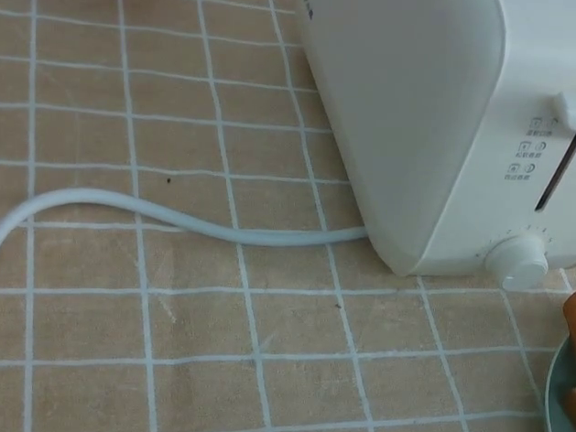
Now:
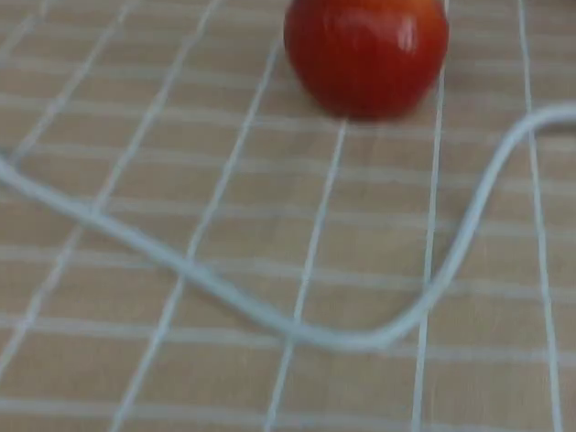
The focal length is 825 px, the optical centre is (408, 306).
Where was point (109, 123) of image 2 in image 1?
out of view
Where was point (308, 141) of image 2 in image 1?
out of view
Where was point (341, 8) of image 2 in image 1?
out of view
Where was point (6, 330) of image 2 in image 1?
out of view
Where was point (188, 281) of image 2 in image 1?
out of view
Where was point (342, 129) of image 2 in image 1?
out of view
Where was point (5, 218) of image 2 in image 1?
out of view
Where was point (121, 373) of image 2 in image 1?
out of view
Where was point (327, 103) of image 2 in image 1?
out of view
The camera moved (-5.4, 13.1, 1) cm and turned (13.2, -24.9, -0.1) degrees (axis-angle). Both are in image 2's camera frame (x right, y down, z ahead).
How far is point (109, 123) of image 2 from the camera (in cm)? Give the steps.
Same point in image 1: out of view, so can't triangulate
Depth by eye: about 35.7 cm
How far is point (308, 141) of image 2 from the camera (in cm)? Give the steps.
Same point in image 1: out of view, so can't triangulate
Depth by eye: about 36.3 cm
